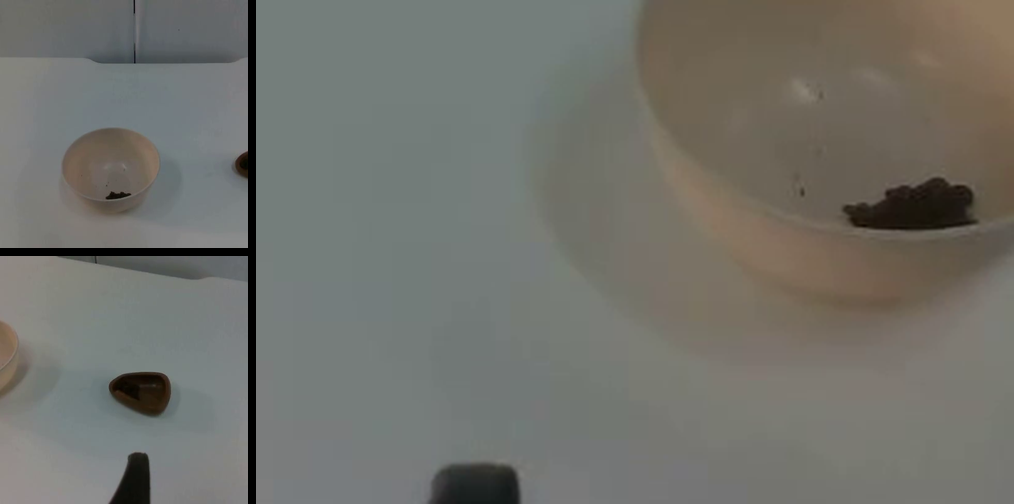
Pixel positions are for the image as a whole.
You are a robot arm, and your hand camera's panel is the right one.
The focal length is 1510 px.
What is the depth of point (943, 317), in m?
0.474
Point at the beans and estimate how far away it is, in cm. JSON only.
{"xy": [913, 206], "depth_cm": 49.5}
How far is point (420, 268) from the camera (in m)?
0.492
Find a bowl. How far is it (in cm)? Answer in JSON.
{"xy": [884, 95], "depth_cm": 52.8}
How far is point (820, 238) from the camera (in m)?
0.438
